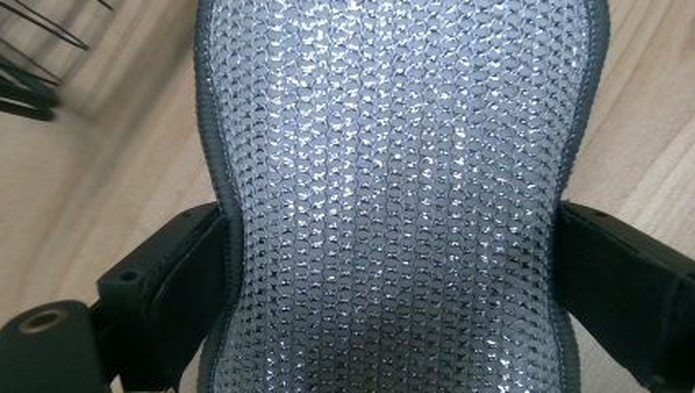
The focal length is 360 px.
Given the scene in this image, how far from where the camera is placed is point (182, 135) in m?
0.110

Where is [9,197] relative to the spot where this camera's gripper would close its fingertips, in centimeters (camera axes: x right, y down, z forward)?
(-12.0, -0.7, 0.2)

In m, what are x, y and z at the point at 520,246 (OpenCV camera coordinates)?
(0.039, 0.011, 0.080)

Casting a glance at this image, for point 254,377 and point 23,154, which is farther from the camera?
point 23,154

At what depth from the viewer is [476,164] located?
0.255 feet

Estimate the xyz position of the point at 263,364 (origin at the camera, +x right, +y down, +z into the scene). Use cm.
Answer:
(-2.0, 3.9, 8.3)

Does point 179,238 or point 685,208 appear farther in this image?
point 685,208

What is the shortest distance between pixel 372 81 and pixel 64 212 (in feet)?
0.356

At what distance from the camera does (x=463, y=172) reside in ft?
0.255

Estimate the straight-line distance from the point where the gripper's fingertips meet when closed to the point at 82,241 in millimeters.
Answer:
96

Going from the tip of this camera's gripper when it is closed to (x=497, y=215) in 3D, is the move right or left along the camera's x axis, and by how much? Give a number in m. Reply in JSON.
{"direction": "right", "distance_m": 0.024}

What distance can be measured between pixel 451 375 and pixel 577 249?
0.131 feet

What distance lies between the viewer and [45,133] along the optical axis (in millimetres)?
113

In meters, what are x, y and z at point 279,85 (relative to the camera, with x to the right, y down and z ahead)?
(-0.015, -0.024, 0.076)

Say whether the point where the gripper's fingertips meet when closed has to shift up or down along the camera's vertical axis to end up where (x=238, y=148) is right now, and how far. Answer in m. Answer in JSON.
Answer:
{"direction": "up", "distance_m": 0.018}

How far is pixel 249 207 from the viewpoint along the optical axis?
8.1 cm

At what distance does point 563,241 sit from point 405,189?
38 mm

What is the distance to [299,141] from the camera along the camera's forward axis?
77 mm

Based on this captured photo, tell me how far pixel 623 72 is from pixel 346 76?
3.32 inches

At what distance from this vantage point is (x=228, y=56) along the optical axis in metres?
0.077

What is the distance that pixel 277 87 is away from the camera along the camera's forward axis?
7.7 centimetres

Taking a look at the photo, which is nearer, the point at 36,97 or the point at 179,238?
the point at 179,238

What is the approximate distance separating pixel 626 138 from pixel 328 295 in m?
0.097

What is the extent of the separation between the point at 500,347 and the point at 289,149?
0.066 metres

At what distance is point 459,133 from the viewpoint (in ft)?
0.253
